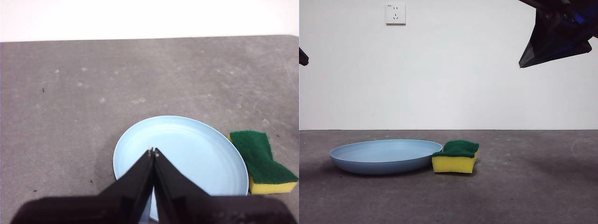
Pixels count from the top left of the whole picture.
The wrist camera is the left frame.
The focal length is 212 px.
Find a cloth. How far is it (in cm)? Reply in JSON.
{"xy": [259, 159], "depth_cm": 33.4}
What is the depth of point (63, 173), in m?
0.31
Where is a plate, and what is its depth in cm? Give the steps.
Location: (196, 154)
Endpoints: (117, 142), (244, 163)
Size in pixels = sqrt((244 - 117)^2 + (163 - 142)^2) = 129 px
True size: about 20.2 cm
Depth = focal length * true size / size in pixels = 212 * 20.2 / 129 = 33.2 cm
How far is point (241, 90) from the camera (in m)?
0.56
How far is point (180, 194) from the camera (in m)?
0.08
